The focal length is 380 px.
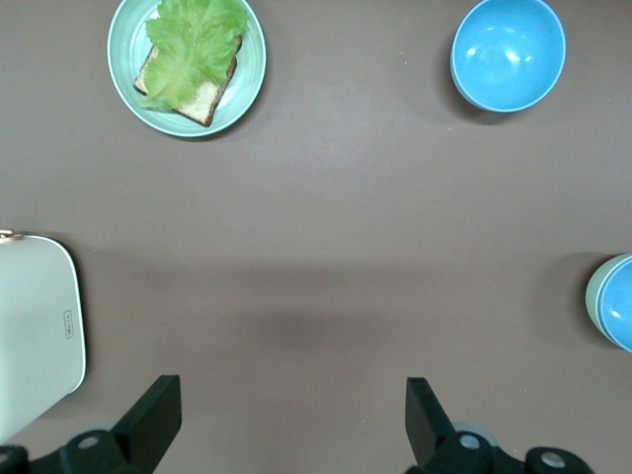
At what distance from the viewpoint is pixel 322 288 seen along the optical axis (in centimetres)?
54.2

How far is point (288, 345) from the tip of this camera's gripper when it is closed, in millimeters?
400

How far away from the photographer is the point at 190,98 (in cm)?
48.9

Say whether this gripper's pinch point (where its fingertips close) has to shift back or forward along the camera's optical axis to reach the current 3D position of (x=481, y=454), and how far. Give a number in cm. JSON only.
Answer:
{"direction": "back", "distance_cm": 6.5}

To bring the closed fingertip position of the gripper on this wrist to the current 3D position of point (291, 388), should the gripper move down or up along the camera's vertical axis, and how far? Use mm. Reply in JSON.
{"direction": "down", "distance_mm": 155}

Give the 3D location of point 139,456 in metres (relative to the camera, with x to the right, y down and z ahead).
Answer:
(-0.055, 0.066, 0.117)

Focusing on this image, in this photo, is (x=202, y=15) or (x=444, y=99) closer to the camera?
(x=202, y=15)

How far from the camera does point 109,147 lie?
1.697 ft

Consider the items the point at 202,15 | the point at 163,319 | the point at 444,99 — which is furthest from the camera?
the point at 163,319

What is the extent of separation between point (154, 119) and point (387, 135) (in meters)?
0.307

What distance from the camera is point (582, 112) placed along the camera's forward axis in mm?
510

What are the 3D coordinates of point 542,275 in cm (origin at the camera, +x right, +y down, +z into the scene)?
(31.8, 4.8, 54.0)

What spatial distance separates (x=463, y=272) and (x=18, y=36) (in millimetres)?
675

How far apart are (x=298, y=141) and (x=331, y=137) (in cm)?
4.4

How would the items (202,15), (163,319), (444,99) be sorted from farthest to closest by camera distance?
1. (163,319)
2. (444,99)
3. (202,15)

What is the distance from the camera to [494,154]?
0.518 metres

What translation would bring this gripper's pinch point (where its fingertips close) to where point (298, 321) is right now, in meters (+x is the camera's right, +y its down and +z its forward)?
(-0.019, 0.052, 0.384)

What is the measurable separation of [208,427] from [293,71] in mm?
526

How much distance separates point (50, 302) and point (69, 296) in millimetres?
34

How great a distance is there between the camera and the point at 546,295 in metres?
0.544

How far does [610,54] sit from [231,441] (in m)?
0.757

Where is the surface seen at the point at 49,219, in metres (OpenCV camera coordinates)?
(-0.377, -0.030, 0.531)

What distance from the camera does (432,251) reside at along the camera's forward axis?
535 mm

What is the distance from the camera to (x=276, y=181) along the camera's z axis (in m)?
0.521

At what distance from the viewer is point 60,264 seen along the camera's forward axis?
1.666 feet

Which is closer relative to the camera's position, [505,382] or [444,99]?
[444,99]
